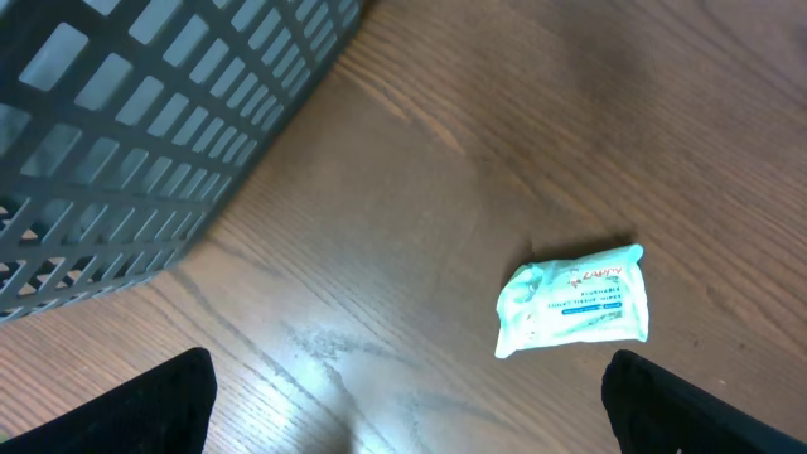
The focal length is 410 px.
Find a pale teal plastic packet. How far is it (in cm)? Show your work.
Pixel: (570, 300)
Edge pixels: (497, 309), (644, 292)
Span in the image = √((644 - 497)² + (309 - 292)²) = 148 px
Actual span ≈ 12.0 cm
Depth = focal length × actual span / span in the image = 410 × 12.0 / 148 = 33.2 cm
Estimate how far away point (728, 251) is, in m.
0.36
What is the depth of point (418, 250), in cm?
37.0
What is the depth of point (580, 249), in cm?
36.3
